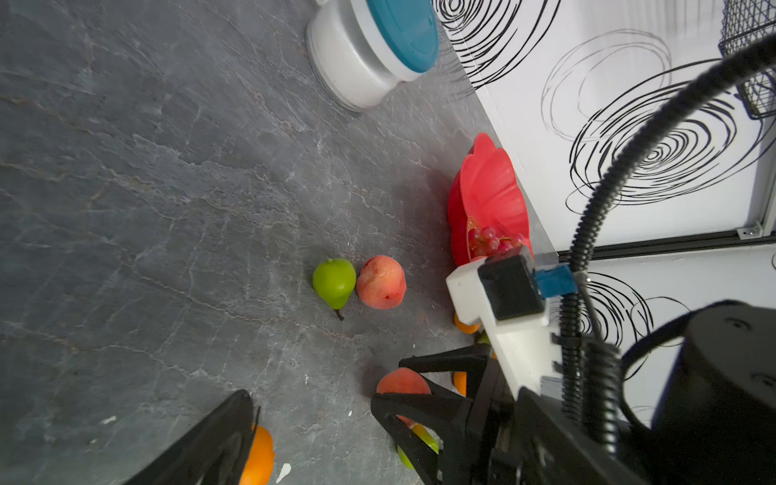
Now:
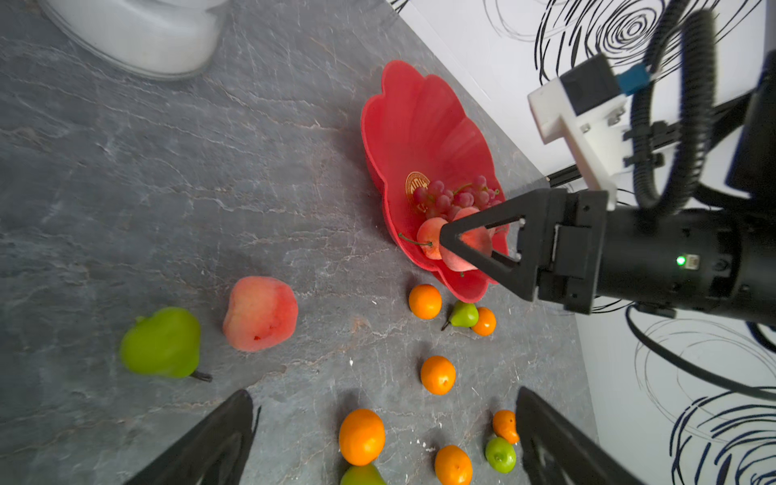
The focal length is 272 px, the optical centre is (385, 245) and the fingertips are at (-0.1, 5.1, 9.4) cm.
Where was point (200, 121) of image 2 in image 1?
[362, 140]
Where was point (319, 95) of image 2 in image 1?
[423, 141]
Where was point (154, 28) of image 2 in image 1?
[367, 77]
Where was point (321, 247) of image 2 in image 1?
[409, 252]
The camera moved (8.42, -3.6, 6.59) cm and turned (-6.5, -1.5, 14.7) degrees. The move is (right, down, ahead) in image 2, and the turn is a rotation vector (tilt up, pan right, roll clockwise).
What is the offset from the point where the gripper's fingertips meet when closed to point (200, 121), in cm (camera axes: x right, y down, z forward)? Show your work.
Same point in image 1: (362, 140)
Lens distortion: small
Corrected for the turn = (362, 140) rotated by (6.5, 1.5, -14.7) degrees = (337, 113)
Parallax in x = 337 - 200 = 137 px
Pixels from centre = 337 - 385 = -48 px
Depth = (focal length * move right - pixels from centre * move ahead) / parallax = (272 * 8.42 - (-48) * 6.59) / 137 = (2290.24 - (-316.32)) / 137 = 2606.56 / 137 = 19.0 cm
Right of the camera ≈ -13.0 cm
Down from the camera ≈ -8.2 cm
From the fingertips = (right, down, depth) - fingertips = (-13.0, -8.2, 19.0) - (-0.1, 5.1, 9.4) = (-12.9, -13.3, 9.6) cm
Between the fingers? no
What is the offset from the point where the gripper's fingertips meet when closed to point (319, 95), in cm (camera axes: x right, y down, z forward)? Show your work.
Same point in image 1: (423, 141)
Lens distortion: small
Corrected for the turn = (423, 141) rotated by (6.5, 1.5, -14.7) degrees = (399, 96)
Parallax in x = 399 - 319 = 80 px
Pixels from centre = 399 - 385 = 14 px
Depth = (focal length * move right - pixels from centre * move ahead) / parallax = (272 * 8.42 - 14 * 6.59) / 80 = (2290.24 - 92.26) / 80 = 2197.98 / 80 = 27.5 cm
Right of the camera ≈ -6.7 cm
Down from the camera ≈ -14.2 cm
From the fingertips = (right, down, depth) - fingertips = (-6.7, -14.2, 27.5) - (-0.1, 5.1, 9.4) = (-6.6, -19.3, 18.1) cm
Between the fingers? no
